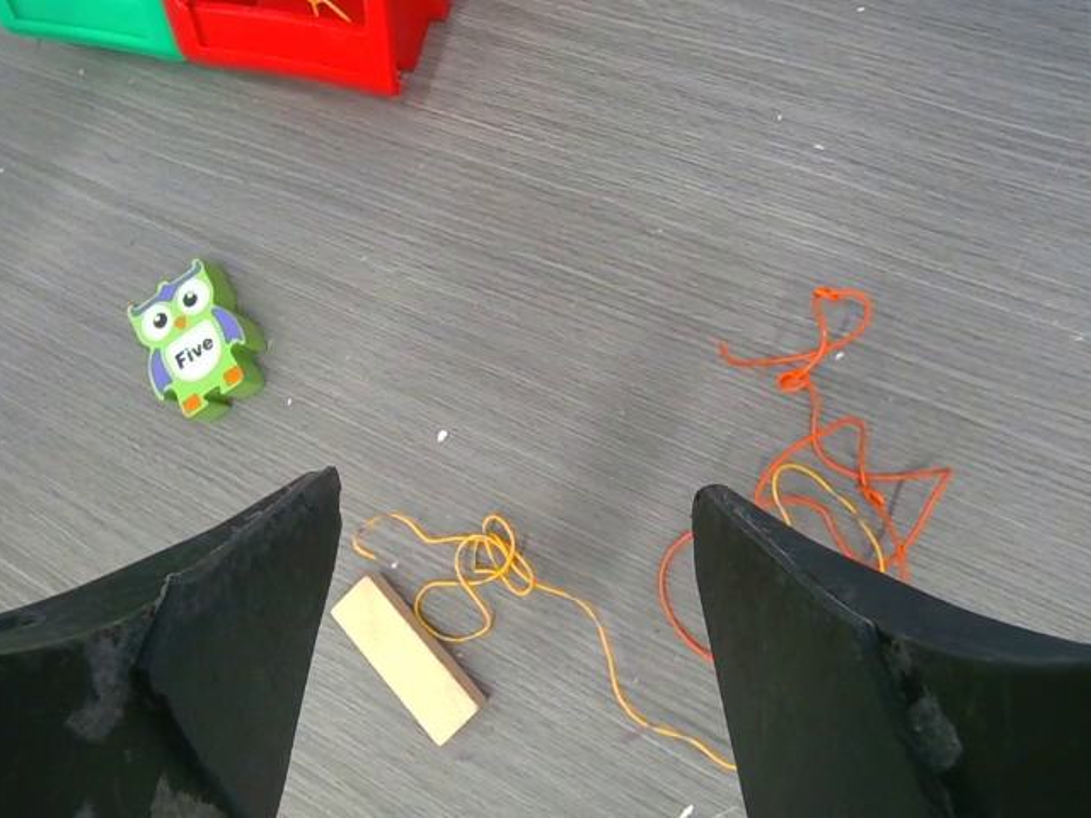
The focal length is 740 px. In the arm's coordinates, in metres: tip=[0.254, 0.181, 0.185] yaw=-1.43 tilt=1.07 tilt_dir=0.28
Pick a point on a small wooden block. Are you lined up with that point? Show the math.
Small wooden block: at (420, 672)
Spot straight below the gripper: (620, 519)
Error right in the image: about -0.085 m
Error up in the image: about -0.065 m
Image right, in the arm's axes = (cos(yaw), sin(yaw)) = (cos(-1.43), sin(-1.43)) = (0.140, -0.990)
Image up, in the arm's axes = (-sin(yaw), cos(yaw)) = (0.990, 0.140)
Move = error right * image right + error up * image up = -0.085 * (0.140, -0.990) + (-0.065) * (0.990, 0.140) = (-0.076, 0.075) m
New position = tip + move = (0.254, 0.181) + (-0.076, 0.075) = (0.178, 0.256) m
Length of the move = sqrt((-0.076)^2 + 0.075^2) = 0.107 m
Lined up (within 0.02 m)? 0.107 >= 0.02, so no
